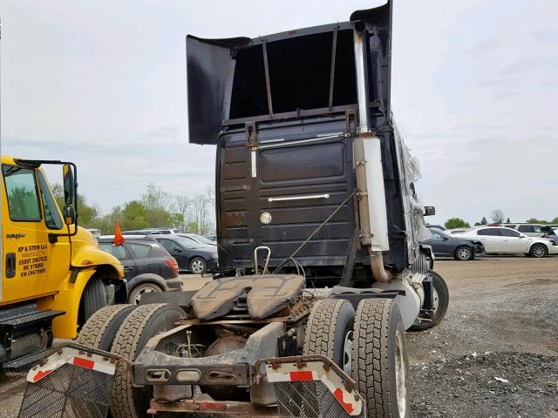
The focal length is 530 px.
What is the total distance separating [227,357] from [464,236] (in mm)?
22618

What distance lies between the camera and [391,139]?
19.5 feet

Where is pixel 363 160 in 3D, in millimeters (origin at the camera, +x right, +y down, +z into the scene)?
(838, -482, 5316)

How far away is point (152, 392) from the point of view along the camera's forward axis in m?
3.56

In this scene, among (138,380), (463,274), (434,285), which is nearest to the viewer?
(138,380)

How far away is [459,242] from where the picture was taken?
23703 millimetres

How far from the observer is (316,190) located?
19.2 feet

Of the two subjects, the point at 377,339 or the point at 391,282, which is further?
the point at 391,282

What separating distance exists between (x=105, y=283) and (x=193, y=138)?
247 centimetres

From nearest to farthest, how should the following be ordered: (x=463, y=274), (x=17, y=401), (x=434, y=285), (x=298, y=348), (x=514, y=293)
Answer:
(x=298, y=348) → (x=17, y=401) → (x=434, y=285) → (x=514, y=293) → (x=463, y=274)

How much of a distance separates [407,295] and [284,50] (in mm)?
3210

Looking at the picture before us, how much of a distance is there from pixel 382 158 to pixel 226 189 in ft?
5.93

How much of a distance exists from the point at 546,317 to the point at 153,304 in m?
7.01

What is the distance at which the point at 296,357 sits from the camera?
2.91 m

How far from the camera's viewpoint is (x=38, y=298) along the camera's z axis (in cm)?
599

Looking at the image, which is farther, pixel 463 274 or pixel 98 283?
pixel 463 274

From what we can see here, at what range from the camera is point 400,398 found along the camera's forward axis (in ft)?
12.7

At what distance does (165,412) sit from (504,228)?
24.1 m

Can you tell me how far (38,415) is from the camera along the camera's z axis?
10.8 feet

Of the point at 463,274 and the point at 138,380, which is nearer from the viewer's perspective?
the point at 138,380

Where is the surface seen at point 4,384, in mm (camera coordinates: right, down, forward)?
(-3048, 1953, 5934)

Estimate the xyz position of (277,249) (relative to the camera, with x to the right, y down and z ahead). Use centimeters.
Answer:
(-1, 45, 597)

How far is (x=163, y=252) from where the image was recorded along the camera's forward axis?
460 inches
